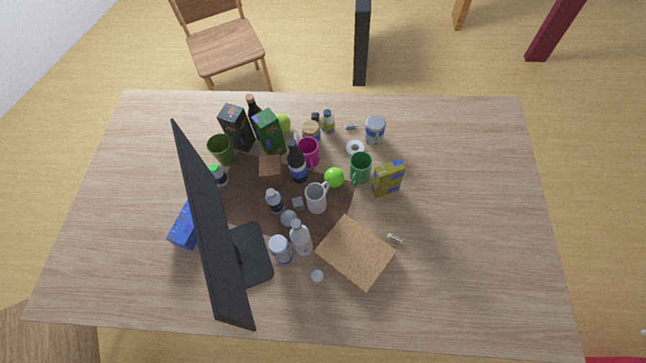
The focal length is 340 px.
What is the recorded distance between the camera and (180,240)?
1.12m

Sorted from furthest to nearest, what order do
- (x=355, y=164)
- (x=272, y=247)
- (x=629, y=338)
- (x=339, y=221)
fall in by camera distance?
(x=629, y=338) > (x=355, y=164) > (x=339, y=221) > (x=272, y=247)

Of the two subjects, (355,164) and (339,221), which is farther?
(355,164)

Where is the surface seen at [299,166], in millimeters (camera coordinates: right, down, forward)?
(-80, -53, 1163)

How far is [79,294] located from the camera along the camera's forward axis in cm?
112.6

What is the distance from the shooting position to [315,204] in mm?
1135

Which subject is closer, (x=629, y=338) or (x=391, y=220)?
(x=391, y=220)

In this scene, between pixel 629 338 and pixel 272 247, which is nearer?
pixel 272 247

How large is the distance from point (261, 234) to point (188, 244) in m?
0.24

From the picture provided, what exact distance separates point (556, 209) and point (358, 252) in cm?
159.9

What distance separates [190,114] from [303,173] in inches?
24.04

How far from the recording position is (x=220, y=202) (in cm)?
108.5

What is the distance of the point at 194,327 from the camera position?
105.9cm

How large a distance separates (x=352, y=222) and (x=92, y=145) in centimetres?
224.2

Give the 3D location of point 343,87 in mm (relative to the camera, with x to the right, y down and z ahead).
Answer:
(157, -718, 2586)

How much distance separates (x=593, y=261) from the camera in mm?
1894

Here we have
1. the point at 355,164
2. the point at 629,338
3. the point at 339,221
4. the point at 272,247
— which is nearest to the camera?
the point at 272,247

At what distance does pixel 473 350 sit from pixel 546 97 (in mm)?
2162

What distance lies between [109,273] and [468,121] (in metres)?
1.44

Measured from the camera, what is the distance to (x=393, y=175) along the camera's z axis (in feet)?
3.63

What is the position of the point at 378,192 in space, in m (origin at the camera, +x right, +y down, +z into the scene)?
(0.196, 0.039, 1.191)

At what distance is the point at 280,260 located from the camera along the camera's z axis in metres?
1.08

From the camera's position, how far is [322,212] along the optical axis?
3.979ft
